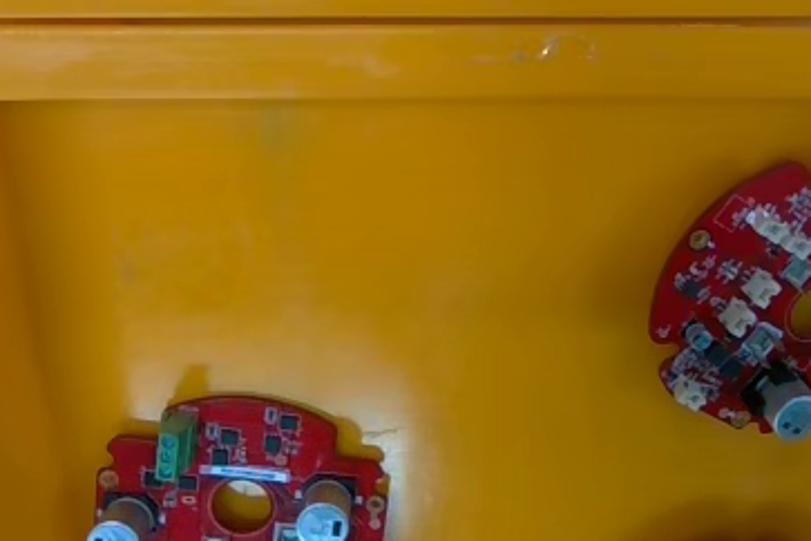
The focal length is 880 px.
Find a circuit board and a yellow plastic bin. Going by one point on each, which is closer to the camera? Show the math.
Circuit board: at (191, 524), depth ≈ 27.9 cm
Yellow plastic bin: at (439, 121), depth ≈ 24.5 cm
Compare the depths: 24.5 < 27.9
Closer: yellow plastic bin
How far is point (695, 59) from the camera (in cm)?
17.8
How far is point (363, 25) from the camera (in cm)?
17.3
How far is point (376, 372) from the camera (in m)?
0.27
